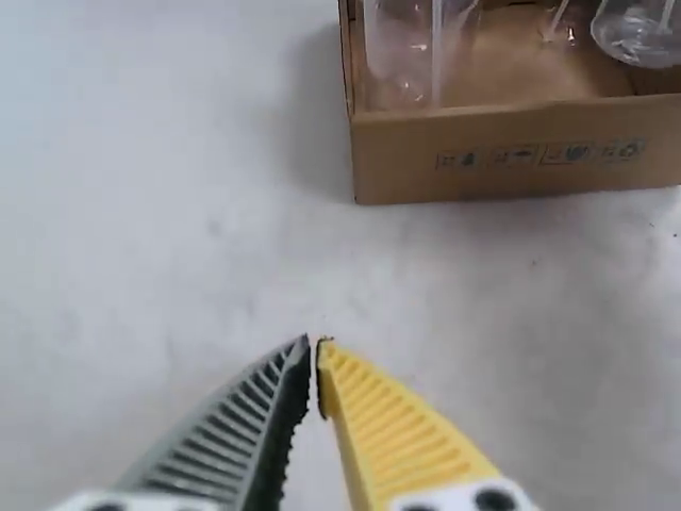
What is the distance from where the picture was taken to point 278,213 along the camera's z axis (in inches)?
8.96

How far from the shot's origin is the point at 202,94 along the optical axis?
274 mm

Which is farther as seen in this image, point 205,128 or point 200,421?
point 205,128

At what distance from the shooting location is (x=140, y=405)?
182 mm

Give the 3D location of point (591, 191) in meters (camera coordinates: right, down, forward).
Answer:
(0.116, -0.031, 0.225)

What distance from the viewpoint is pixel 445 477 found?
8.4 centimetres

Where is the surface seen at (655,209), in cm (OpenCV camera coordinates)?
(14.3, -2.2, 21.9)

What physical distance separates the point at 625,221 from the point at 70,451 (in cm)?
24.5

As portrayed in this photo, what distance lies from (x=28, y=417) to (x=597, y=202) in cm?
25.5

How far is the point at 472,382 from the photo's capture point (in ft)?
0.59

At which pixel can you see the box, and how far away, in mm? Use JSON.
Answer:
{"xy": [511, 160], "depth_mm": 207}

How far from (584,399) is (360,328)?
8.7cm

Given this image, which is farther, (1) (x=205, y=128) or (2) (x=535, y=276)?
(1) (x=205, y=128)

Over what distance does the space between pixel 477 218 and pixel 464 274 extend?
0.101ft

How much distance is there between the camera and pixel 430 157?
205mm

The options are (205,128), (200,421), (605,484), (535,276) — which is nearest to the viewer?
(200,421)

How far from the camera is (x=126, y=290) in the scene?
0.21 meters

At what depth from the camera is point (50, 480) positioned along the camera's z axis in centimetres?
16.9
